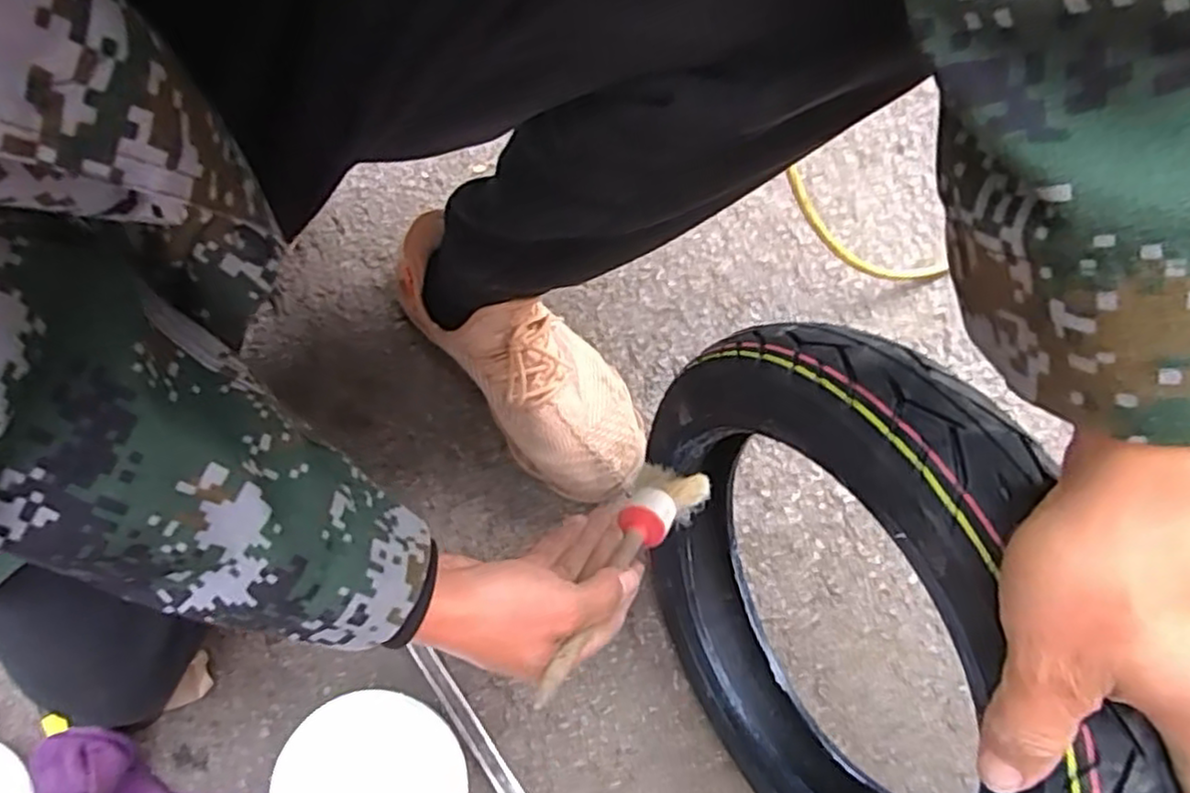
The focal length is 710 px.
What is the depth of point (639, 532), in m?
0.44
